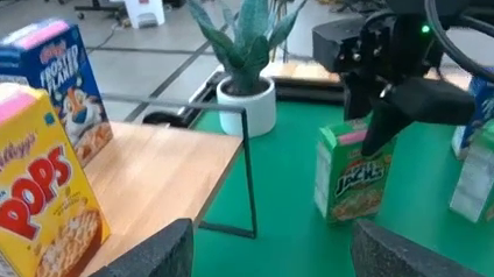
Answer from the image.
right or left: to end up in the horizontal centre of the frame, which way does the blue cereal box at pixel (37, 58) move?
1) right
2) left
1)
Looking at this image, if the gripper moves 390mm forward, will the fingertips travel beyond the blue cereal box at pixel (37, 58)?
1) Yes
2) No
1)
